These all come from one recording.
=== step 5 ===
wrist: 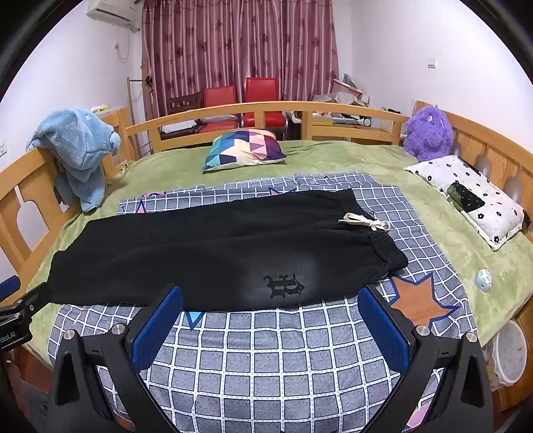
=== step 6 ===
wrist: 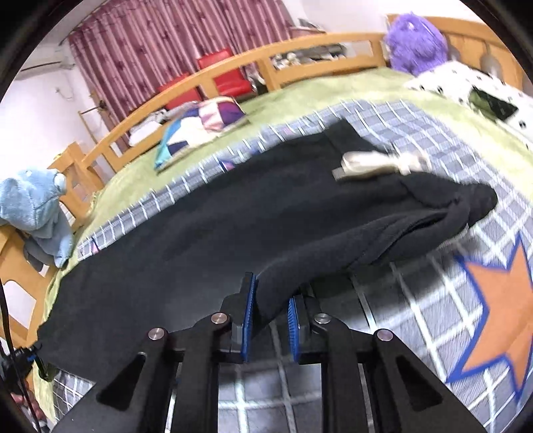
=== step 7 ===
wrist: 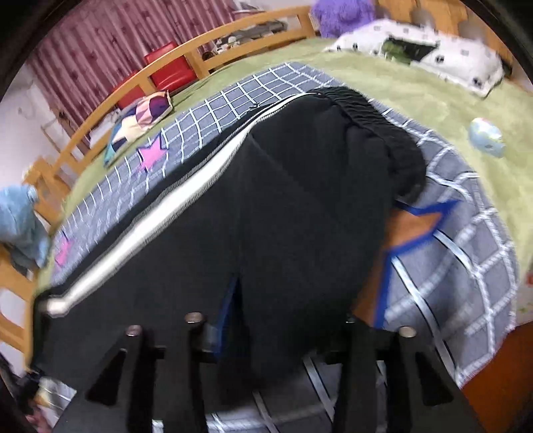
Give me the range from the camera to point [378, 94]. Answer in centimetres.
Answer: 26.2 cm
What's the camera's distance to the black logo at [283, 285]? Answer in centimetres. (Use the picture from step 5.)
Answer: 36.2 cm
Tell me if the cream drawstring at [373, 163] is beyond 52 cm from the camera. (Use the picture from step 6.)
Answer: nope
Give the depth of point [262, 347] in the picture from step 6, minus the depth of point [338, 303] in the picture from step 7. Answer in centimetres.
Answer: 6.3 cm
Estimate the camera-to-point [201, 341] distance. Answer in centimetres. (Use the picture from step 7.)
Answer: 6.8 cm
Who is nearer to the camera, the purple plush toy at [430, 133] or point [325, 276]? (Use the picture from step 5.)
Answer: point [325, 276]
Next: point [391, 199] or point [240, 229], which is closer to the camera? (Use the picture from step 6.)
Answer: point [391, 199]
